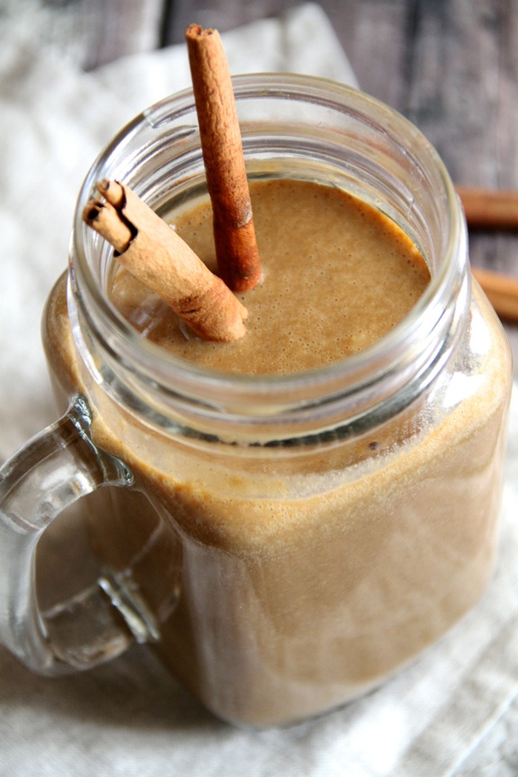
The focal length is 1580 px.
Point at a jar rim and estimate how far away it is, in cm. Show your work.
Position in the image: (289, 383)
Endpoints: (81, 313), (464, 224)
Apparent span = √((464 - 81)² + (313 - 224)²) = 393 px
Real span ≈ 7.0 cm
Distance from the camera = focal length · real span / apparent span = 1580 · 7.0 / 393 = 28.1 cm
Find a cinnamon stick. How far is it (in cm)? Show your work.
Position in the image: (223, 159)
Endpoints: (198, 24), (245, 290)
Apparent span = √((245 - 198)² + (290 - 24)²) = 270 px
Real span ≈ 5.0 cm
Distance from the camera = focal length · real span / apparent span = 1580 · 5.0 / 270 = 29.3 cm
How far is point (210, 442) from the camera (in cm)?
28.6
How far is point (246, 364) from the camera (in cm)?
30.2
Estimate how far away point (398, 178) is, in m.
0.317
